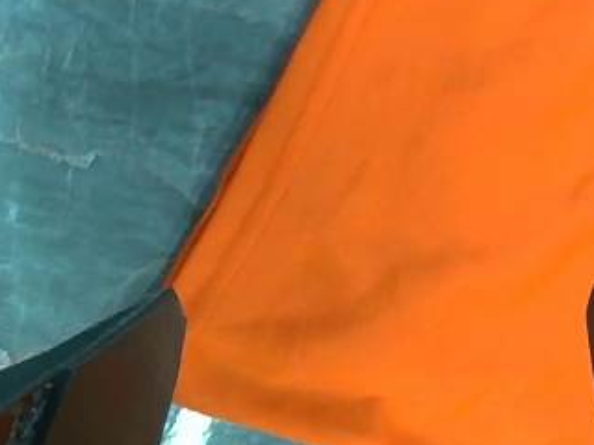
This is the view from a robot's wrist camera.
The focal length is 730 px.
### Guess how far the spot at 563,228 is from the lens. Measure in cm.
28.1 cm

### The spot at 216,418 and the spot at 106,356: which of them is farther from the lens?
the spot at 216,418

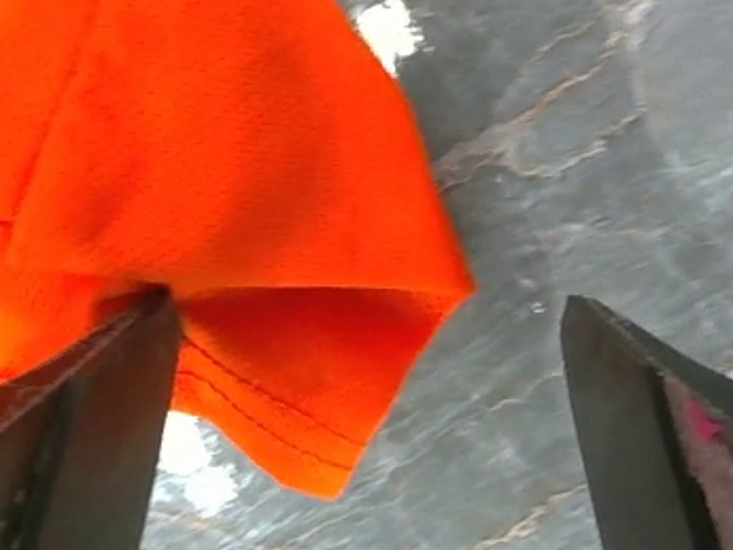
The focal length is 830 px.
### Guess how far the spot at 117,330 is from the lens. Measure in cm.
12.7 cm

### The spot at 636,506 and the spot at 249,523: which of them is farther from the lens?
the spot at 249,523

